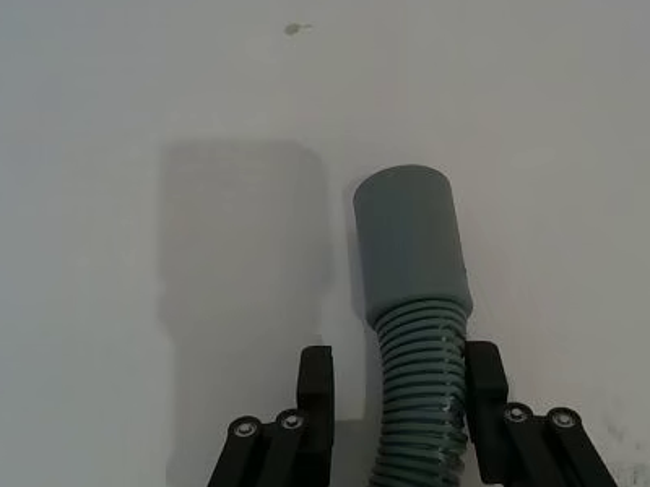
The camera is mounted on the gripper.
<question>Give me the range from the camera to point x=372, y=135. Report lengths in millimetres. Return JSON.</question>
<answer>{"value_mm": 212}</answer>
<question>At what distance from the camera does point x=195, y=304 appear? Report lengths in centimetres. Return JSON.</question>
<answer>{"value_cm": 18.9}</answer>
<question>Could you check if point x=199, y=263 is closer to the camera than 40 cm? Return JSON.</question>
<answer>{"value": true}</answer>
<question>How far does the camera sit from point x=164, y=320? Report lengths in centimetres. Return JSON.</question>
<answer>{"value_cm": 18.7}</answer>
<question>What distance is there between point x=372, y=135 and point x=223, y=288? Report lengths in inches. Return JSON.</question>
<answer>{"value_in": 2.7}</answer>
